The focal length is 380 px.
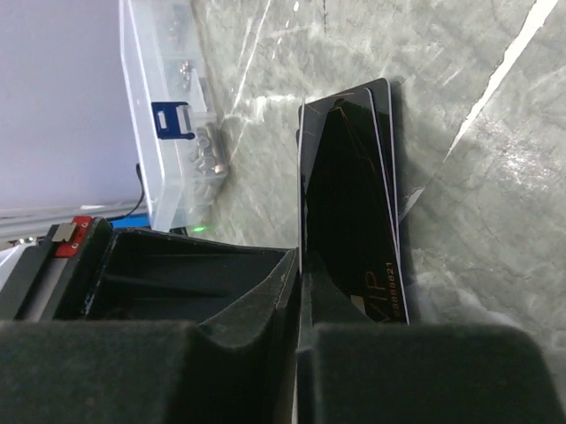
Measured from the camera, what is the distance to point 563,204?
0.07m

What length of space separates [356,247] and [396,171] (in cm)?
3.1

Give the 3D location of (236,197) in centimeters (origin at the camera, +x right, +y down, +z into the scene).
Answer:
(-3.2, -1.0, 27.1)

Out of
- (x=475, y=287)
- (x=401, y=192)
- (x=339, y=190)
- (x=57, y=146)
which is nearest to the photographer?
(x=475, y=287)

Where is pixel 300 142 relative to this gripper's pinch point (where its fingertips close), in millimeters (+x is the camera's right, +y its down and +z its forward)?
(0, -47, 9)

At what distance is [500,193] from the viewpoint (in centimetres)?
8.6

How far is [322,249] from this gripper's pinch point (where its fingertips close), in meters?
0.009

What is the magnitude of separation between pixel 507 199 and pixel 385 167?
4.0cm

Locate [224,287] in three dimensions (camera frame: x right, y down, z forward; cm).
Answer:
(-2.5, 3.2, 16.7)

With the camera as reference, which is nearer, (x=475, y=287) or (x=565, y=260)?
(x=565, y=260)

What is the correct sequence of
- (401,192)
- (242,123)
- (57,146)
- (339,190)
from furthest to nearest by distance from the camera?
(57,146), (242,123), (339,190), (401,192)

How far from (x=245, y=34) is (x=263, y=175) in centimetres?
7.9

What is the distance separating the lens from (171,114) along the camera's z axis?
10.23 inches

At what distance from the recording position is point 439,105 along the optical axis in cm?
9.9

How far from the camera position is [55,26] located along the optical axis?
536mm

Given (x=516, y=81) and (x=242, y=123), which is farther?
(x=242, y=123)

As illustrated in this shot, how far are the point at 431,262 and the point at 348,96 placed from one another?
0.06 meters

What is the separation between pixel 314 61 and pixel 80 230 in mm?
116

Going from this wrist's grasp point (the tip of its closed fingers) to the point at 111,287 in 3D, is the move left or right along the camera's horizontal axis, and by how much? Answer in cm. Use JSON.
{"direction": "left", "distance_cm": 7.6}

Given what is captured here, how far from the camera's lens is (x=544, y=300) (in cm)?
7.9

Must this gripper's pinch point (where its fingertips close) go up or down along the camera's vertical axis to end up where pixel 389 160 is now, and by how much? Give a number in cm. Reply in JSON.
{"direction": "up", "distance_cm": 3.4}

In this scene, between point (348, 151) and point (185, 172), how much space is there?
0.16m

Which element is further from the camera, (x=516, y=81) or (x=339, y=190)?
(x=339, y=190)

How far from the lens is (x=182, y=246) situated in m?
0.17

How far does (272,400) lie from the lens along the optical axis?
0.06 meters

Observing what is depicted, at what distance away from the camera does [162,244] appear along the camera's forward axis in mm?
173

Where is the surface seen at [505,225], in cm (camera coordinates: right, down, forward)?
(5.2, 0.3, 8.6)
